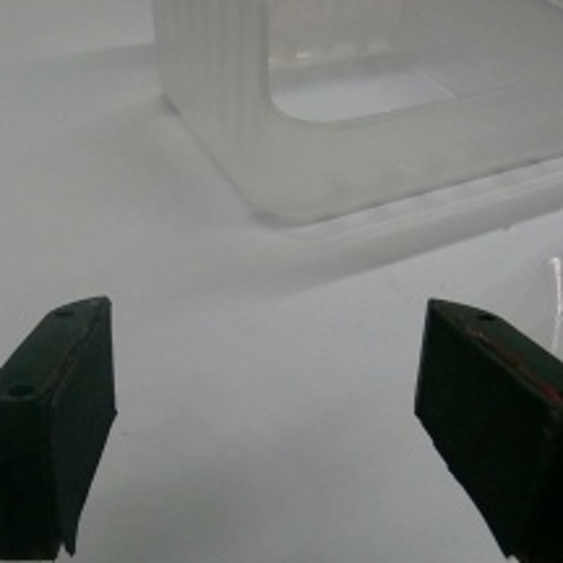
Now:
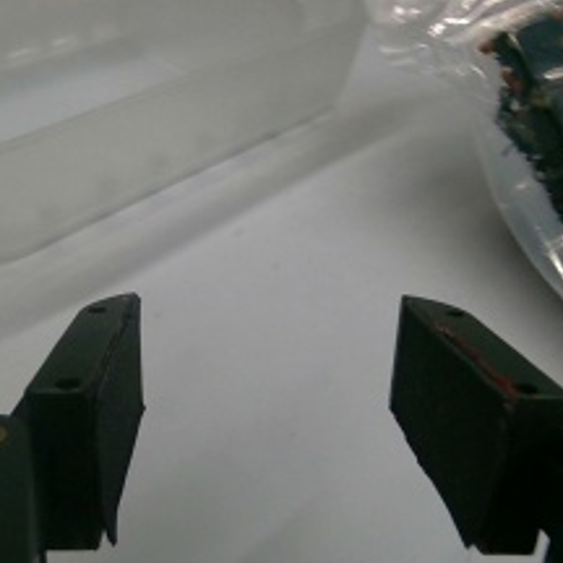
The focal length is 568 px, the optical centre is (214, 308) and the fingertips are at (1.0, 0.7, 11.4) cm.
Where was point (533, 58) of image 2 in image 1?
out of view
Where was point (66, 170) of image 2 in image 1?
[372, 156]
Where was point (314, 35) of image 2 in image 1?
out of view
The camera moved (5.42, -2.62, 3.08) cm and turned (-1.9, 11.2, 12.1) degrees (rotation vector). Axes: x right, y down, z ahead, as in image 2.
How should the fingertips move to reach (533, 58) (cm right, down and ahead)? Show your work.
Same point in image 1: out of view, so can't triangulate
Depth by eye ≈ 20.2 cm
Right of the camera ≈ 11.5 cm
Down from the camera ≈ -9.0 cm
From the fingertips = (right, down, depth) − fingertips = (11.5, -9.0, 20.2) − (1.0, 0.7, 11.4) = (10.5, -9.7, 8.8) cm
Between the fingers? no
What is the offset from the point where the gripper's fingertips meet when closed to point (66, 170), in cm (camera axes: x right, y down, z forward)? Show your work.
Same point in image 1: (372, 156)
Lens distortion: small
Corrected for the turn = (372, 156) rotated by (1.9, -11.2, -12.1) degrees = (223, 123)
Parallax in x = 223 − 66 = 157 px
Pixels from centre = 223 − 214 = 9 px
Depth = (focal length × move right − pixels from centre × move ahead) ÷ parallax = (568 × 5.42 − 9 × 3.08) ÷ 157 = (3078.56 − 27.72) ÷ 157 = 3050.84 ÷ 157 = 19.4 cm
Right of the camera = (x − centre x) × depth ÷ focal length = (66 − 214) × 19.4 ÷ 568 = -5.1 cm
Down from the camera = (y − centre y) × depth ÷ focal length = (170 − 308) × 19.4 ÷ 568 = -4.7 cm
From the fingertips = (right, down, depth) − fingertips = (-5.1, -4.7, 19.4) − (1.0, 0.7, 11.4) = (-6.1, -5.4, 8.0) cm
Between the fingers? no
